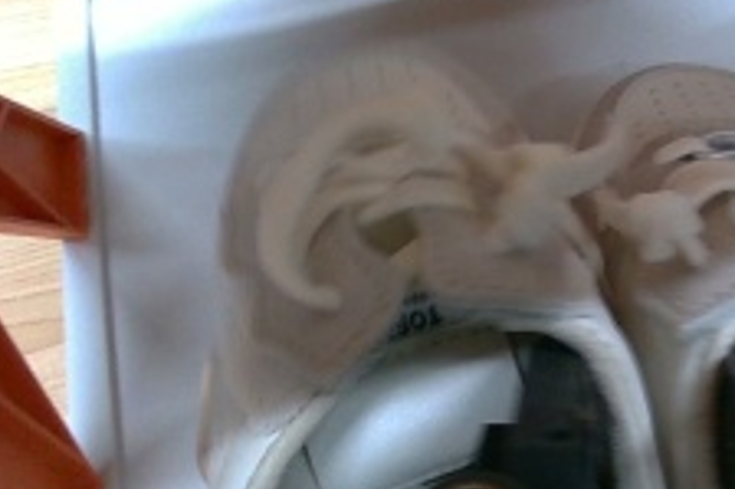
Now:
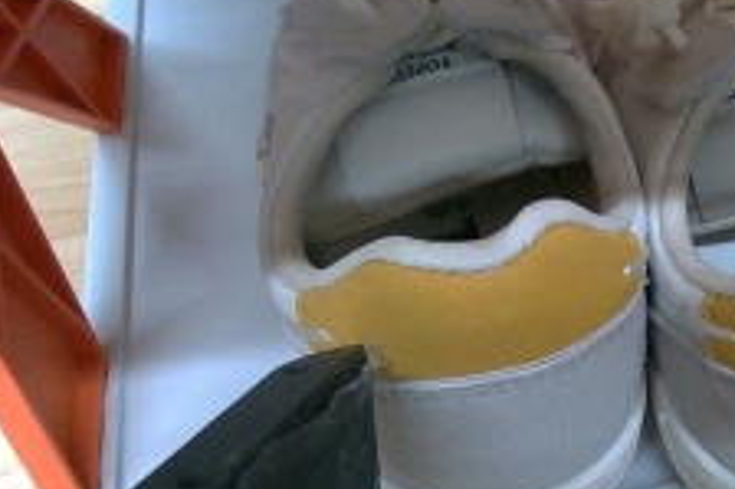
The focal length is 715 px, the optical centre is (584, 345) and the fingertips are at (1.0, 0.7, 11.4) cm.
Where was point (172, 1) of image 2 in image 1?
[127, 92]
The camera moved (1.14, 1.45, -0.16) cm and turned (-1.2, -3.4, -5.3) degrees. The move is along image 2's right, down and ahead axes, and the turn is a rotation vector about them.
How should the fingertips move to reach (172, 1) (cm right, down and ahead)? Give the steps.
Match in image 1: (127, 92)
Lens distortion: small
Corrected for the turn = (127, 92) rotated by (1.2, 3.4, 5.3) degrees = (206, 46)
Disparity in y = 46 - 1 = 45 px
Pixels from centre = 46 - 345 = -299 px
Depth = (focal length × move down - pixels from centre × move ahead) / disparity = (715 × 1.45 - (-299) × (-0.16)) / 45 = (1036.75 - 47.84) / 45 = 988.91 / 45 = 22.0 cm
Right of the camera ≈ -12.8 cm
Down from the camera ≈ -10.7 cm
Offset = (right, down, depth) - fingertips = (-12.8, -10.7, 22.0) - (1.0, 0.7, 11.4) = (-13.8, -11.4, 10.6) cm
Between the fingers? no
